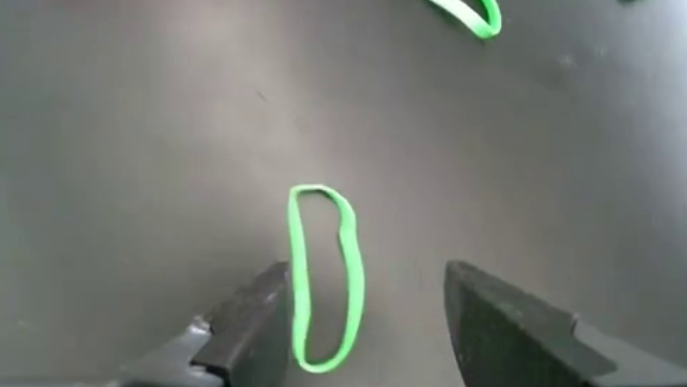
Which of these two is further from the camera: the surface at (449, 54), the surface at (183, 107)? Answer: The surface at (449, 54)
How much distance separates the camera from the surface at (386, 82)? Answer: Around 21.2 cm
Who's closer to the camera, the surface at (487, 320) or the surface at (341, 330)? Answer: The surface at (487, 320)
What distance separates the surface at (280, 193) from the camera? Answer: Around 19.3 cm
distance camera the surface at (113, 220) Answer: Around 17.8 cm
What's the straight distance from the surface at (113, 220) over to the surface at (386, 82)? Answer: Around 13.3 cm
